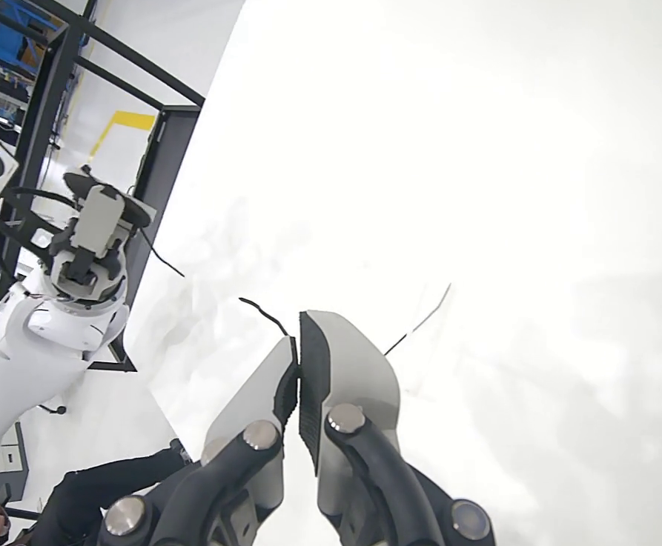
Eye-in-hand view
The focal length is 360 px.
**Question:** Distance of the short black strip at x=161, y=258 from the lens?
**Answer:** 54.5cm

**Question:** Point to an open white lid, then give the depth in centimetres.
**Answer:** not in view

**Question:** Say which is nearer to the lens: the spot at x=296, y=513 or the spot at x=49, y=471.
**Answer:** the spot at x=296, y=513

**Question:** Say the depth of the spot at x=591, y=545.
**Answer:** 17.8cm

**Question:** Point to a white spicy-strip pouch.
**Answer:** not in frame

